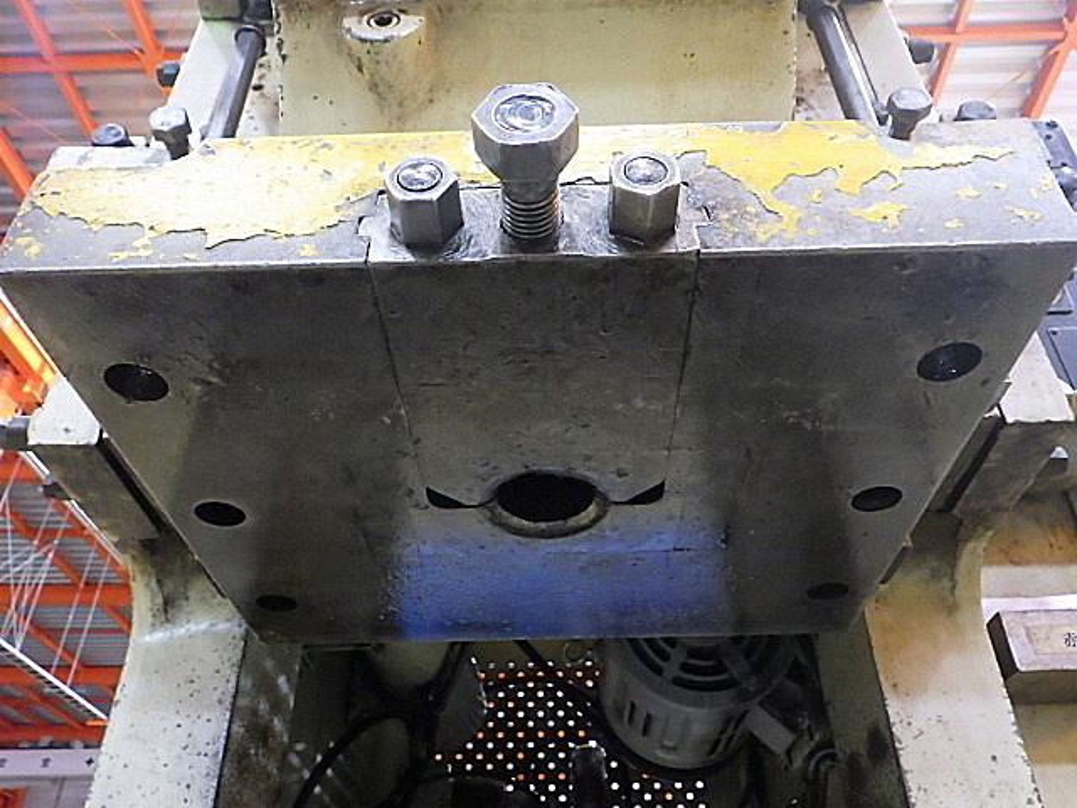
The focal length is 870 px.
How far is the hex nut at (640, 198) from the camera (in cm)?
31.6
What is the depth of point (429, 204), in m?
0.307
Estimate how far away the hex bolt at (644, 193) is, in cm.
31.6
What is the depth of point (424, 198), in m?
0.307
